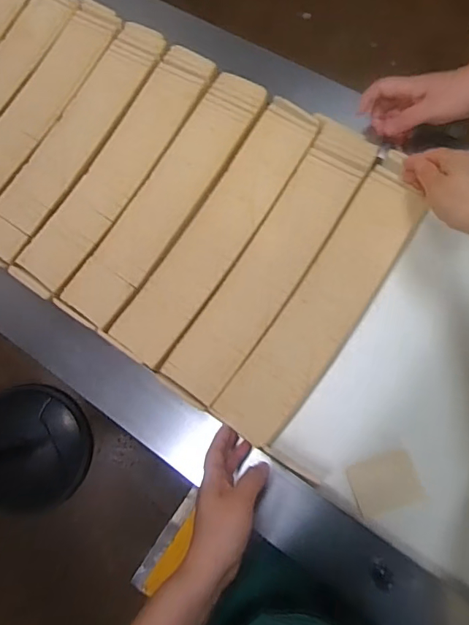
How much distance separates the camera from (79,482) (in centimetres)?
149.4

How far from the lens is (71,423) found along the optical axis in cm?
150.5

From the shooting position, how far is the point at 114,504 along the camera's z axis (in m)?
1.52

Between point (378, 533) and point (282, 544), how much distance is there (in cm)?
11.0

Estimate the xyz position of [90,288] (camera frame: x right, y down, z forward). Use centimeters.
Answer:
(-18.1, -3.1, 59.8)

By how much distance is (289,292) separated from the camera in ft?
1.84

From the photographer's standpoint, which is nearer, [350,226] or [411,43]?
[350,226]

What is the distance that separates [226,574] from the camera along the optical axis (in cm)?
42.4

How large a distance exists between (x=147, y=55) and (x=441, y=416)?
24.33 inches

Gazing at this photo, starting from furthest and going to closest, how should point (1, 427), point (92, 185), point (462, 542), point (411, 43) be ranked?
point (411, 43), point (1, 427), point (92, 185), point (462, 542)

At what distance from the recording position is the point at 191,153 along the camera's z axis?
24.40 inches

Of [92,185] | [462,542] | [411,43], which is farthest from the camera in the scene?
[411,43]

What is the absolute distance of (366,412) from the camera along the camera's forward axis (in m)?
0.57

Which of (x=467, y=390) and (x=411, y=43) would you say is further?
(x=411, y=43)

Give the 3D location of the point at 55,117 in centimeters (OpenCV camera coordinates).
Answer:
(-25.3, -27.6, 66.9)

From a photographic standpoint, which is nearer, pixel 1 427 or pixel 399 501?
pixel 399 501

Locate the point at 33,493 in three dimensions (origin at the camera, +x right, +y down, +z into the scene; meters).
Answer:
(-0.612, 0.552, 1.445)

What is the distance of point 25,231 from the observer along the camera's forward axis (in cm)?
62.7

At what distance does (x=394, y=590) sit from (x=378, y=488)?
0.344 ft

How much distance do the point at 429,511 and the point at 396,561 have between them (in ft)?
0.22

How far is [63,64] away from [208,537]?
0.66 meters

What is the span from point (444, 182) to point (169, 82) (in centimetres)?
40.0

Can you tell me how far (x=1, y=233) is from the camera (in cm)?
63.3
